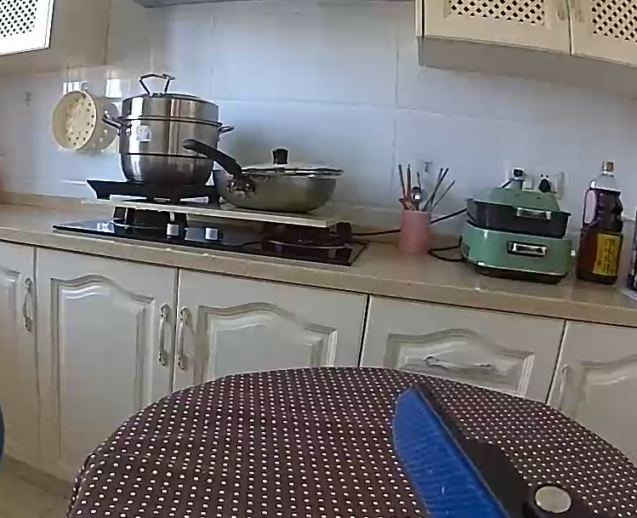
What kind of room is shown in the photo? A kitchen
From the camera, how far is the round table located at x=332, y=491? 16.9 inches or so.
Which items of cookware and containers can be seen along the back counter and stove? Steamer pot, lidded frying pan, pink utensil holder, green cooker, bottle of dark liquid
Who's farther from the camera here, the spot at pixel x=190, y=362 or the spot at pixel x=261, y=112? the spot at pixel x=261, y=112
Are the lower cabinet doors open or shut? The lower cabinet doors are shut.
